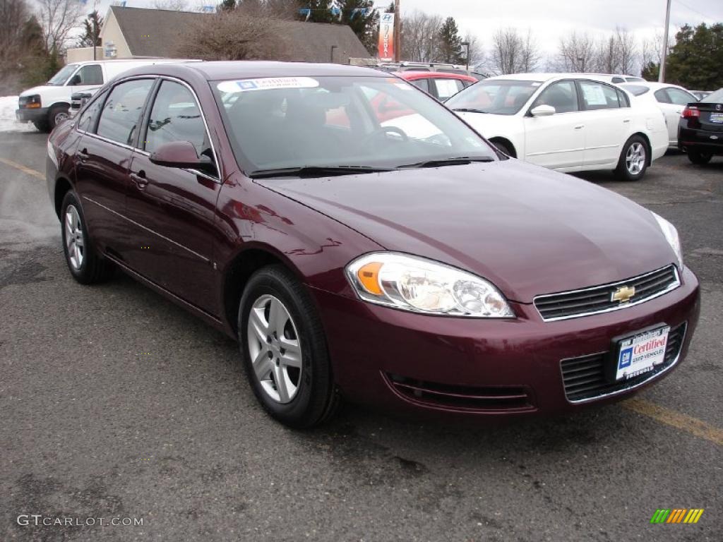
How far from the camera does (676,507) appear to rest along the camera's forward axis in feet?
9.00

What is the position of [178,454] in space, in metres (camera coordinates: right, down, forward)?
(-0.74, 0.75, 3.10)

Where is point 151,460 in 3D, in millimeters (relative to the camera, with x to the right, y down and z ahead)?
(-839, 757, 3055)

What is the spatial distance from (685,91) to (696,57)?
35373 millimetres

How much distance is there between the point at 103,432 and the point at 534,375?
1844mm

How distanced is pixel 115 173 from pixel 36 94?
14.3 m

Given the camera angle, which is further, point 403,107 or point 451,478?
point 403,107

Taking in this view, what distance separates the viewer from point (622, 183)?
1096 centimetres

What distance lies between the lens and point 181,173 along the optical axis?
152 inches

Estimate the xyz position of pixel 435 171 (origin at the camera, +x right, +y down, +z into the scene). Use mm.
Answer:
(372, -499, 3816)

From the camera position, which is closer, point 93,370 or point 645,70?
point 93,370

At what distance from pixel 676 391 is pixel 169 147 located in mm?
2712

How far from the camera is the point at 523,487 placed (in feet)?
9.45

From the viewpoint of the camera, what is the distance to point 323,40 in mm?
56000

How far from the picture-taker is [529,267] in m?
2.86

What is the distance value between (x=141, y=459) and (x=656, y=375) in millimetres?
2089

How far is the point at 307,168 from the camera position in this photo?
3623 millimetres

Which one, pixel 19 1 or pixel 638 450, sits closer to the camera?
pixel 638 450

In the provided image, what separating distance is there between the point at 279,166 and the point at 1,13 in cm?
5376

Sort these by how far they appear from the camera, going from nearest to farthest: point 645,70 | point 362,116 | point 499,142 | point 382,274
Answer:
point 382,274, point 362,116, point 499,142, point 645,70

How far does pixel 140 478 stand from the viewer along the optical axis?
293cm

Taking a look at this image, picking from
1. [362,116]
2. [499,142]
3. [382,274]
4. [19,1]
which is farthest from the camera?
[19,1]

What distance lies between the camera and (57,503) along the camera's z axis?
2.76 metres
